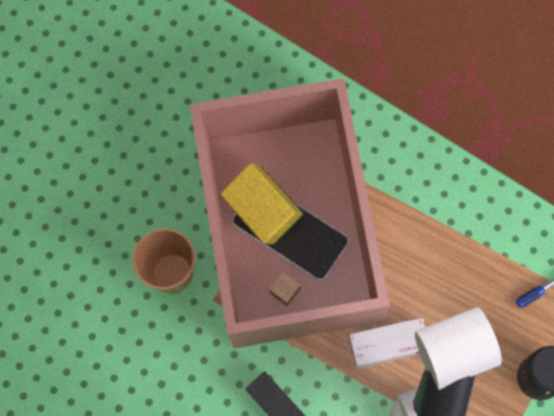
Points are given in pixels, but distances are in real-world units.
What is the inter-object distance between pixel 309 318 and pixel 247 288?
155 millimetres

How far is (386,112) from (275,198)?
0.711ft

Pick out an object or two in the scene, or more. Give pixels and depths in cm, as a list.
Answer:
- jar (546, 372): 138.8 cm
- screwdriver (540, 289): 149.8 cm
- block (285, 288): 149.1 cm
- sponge (262, 204): 149.5 cm

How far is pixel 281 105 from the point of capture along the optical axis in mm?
1494

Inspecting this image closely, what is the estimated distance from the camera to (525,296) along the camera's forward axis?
4.910ft

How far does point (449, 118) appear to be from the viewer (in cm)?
238.6

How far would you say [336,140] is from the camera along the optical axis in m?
1.572

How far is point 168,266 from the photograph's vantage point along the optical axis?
1.534m

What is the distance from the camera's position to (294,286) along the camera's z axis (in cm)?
149.1

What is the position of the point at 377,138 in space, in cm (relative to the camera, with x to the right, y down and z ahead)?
(13.8, -9.5, 157.6)

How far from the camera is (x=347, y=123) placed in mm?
1455

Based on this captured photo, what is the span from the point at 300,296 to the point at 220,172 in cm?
20.3

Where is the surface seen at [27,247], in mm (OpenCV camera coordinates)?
(-336, 53, 1551)

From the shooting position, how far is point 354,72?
2419 mm
